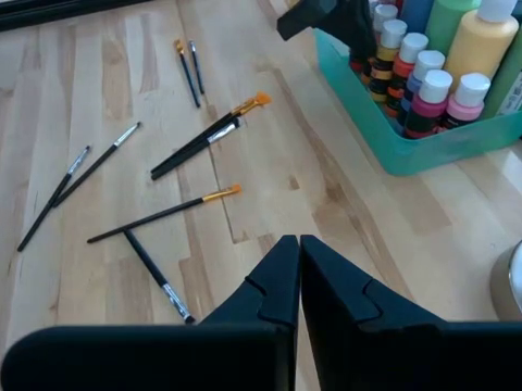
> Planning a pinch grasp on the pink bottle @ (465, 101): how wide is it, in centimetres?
3.2 centimetres
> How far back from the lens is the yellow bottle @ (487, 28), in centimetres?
31.6 centimetres
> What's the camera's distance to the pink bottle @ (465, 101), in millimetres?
334 millimetres
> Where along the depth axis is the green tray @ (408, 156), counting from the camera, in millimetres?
362 millimetres
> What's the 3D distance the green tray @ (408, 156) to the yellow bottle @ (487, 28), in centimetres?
13.3 centimetres
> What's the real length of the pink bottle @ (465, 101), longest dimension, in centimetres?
5.3 centimetres
